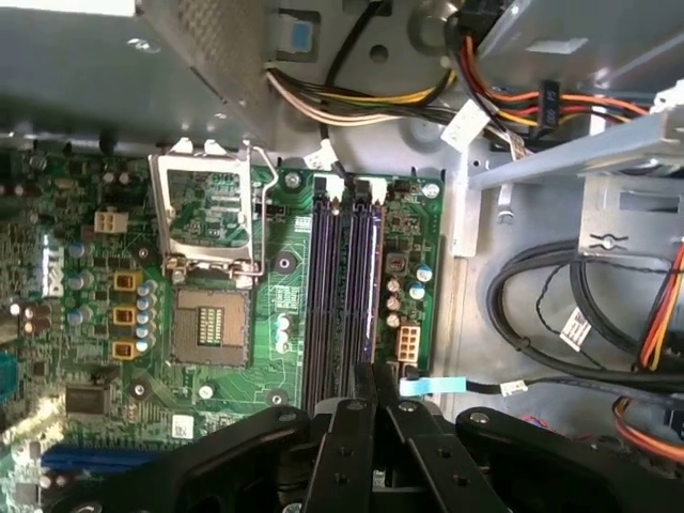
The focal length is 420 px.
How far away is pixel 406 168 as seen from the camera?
230 mm

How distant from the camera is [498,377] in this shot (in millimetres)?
246

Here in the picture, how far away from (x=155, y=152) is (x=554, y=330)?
238 mm

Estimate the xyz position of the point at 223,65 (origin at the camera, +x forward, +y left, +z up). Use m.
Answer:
(0.130, 0.037, 0.061)

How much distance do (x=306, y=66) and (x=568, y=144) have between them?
14.8 cm

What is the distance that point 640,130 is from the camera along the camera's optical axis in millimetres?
95

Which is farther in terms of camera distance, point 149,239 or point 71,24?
point 149,239

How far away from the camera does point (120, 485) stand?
0.264 ft

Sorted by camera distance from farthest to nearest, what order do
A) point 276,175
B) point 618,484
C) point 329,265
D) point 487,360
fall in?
point 487,360
point 329,265
point 276,175
point 618,484

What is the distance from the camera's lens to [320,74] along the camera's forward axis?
0.736 ft

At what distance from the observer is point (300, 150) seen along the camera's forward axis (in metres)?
0.228

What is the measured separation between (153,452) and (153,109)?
0.185 metres

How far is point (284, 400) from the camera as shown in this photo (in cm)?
23.2

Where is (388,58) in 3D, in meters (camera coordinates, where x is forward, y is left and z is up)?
(0.224, -0.024, 0.109)

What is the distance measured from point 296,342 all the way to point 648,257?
6.73 inches

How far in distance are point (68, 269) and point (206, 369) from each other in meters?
0.090

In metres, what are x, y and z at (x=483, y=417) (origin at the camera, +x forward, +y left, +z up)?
(0.112, -0.037, -0.041)

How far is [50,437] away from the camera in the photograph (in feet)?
0.762

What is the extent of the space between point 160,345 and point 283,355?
6.7cm

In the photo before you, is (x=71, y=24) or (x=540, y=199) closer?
(x=71, y=24)

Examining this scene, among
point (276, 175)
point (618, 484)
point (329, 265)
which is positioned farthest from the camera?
point (329, 265)

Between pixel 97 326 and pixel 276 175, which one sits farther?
pixel 97 326

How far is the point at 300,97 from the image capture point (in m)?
0.207
